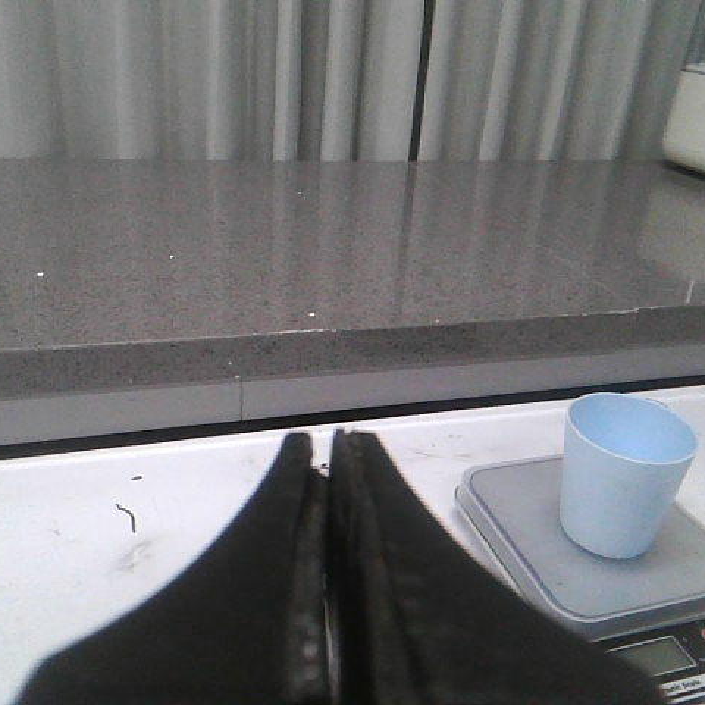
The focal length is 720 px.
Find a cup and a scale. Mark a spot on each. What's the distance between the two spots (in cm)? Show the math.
Cup: at (638, 426), depth ≈ 46.6 cm
Scale: at (674, 610), depth ≈ 43.0 cm
Difference in the image plane ≈ 10.4 cm
Depth difference = 46.6 − 43.0 = 3.6 cm
Straight-line distance = √(difference in the image plane² + depth difference²) = √(10.4² + 3.6²) = 11.0 cm
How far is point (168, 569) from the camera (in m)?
0.480
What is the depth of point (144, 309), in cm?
62.1
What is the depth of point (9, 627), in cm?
43.1
